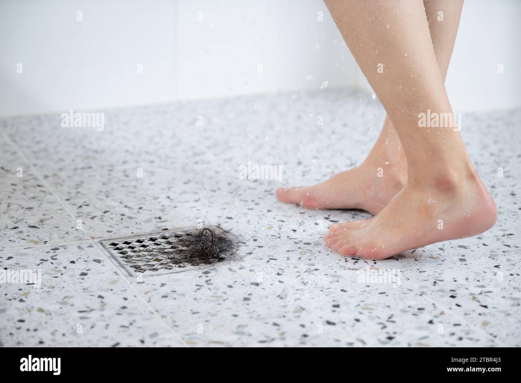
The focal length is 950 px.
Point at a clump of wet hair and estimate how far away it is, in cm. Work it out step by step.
Location: (198, 247)
Endpoints: (157, 254), (230, 240)
Size in the image = √((230 - 157)² + (254 - 240)²) = 74 px
True size ≈ 8.8 cm
Distance from the camera = focal length × true size / size in the image = 950 × 8.8 / 74 = 113.0 cm
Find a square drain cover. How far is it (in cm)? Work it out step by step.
Location: (171, 250)
Endpoints: (108, 254), (237, 245)
Size in the image = √((237 - 108)² + (254 - 245)²) = 129 px
True size ≈ 15.3 cm
Distance from the camera = focal length × true size / size in the image = 950 × 15.3 / 129 = 112.7 cm
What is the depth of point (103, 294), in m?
1.006
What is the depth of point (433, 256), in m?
1.113
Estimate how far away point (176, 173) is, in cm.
141.3
